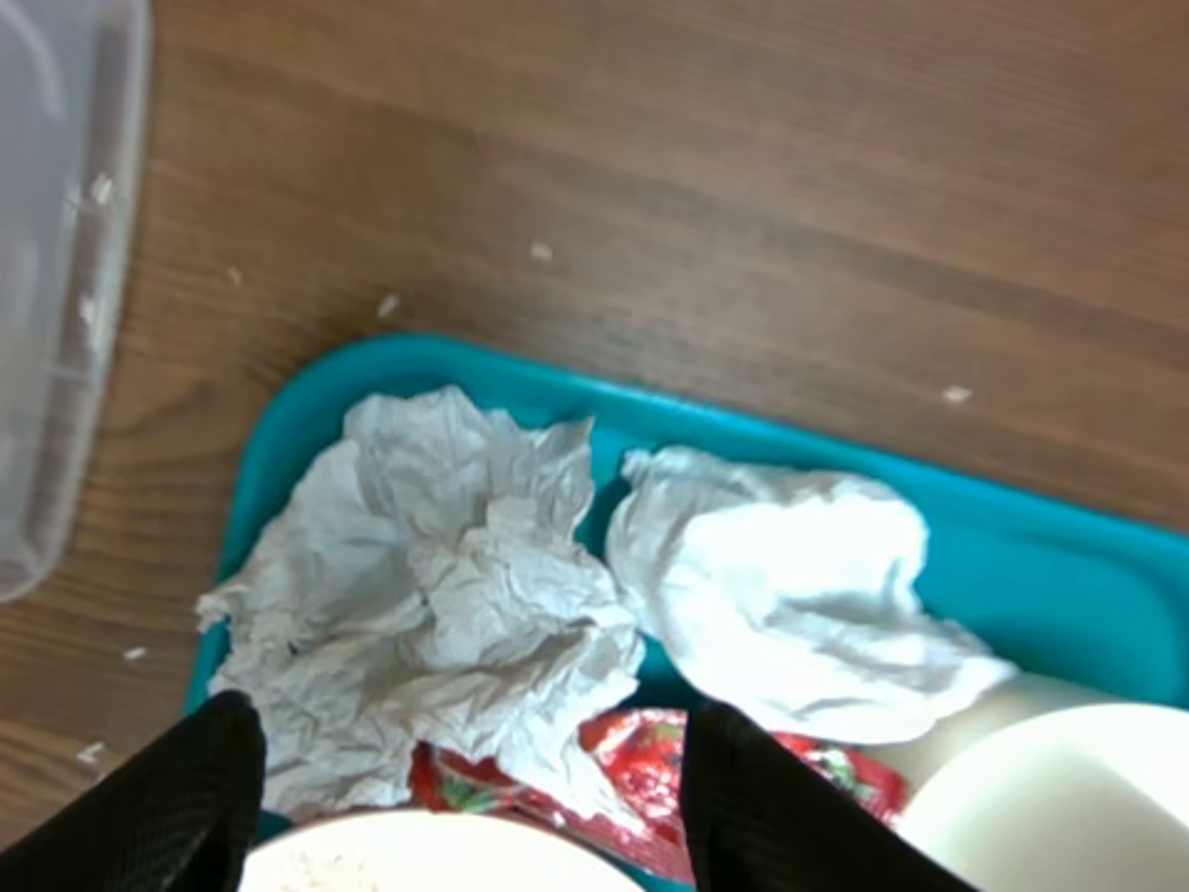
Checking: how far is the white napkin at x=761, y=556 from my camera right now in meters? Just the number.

0.200

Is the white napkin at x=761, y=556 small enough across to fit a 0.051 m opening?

nope

